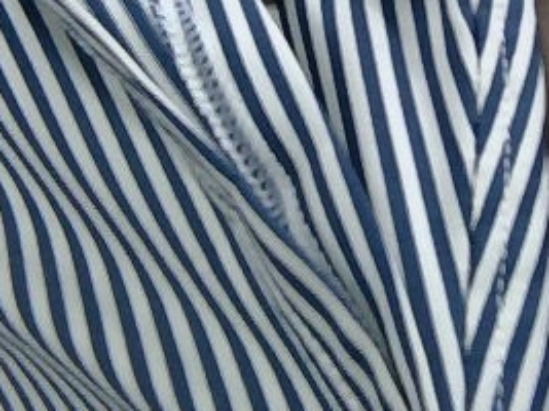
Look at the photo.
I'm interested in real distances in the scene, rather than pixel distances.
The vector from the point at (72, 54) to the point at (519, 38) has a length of 10.0 cm.
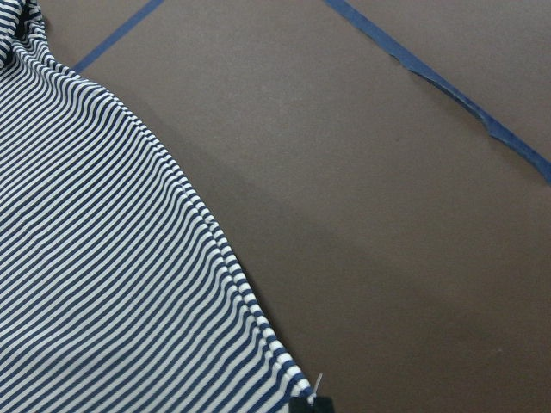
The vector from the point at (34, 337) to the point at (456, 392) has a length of 24.8 cm.
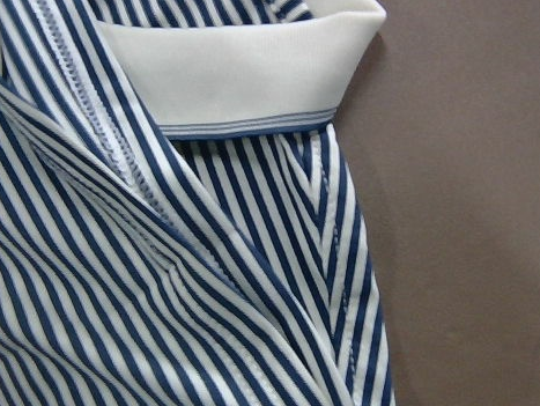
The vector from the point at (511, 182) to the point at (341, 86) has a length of 6.5 cm.
